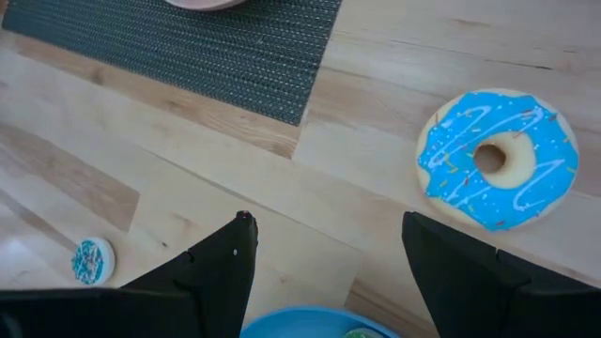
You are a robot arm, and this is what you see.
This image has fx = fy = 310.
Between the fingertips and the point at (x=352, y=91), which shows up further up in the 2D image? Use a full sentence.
The point at (x=352, y=91) is further up in the 2D image.

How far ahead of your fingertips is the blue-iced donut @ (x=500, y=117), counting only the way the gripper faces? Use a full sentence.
Only counting the approach direction, the blue-iced donut @ (x=500, y=117) is forward of the fingertip plane by 0.074 meters.

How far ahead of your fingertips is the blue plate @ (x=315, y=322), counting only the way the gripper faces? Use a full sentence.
Only counting the approach direction, the blue plate @ (x=315, y=322) is forward of the fingertip plane by 0.071 meters.

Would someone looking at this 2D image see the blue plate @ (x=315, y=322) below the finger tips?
Yes.

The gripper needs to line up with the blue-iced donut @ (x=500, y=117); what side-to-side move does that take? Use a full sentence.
To line the gripper up with the blue-iced donut @ (x=500, y=117), it needs to move 0.101 meters right.

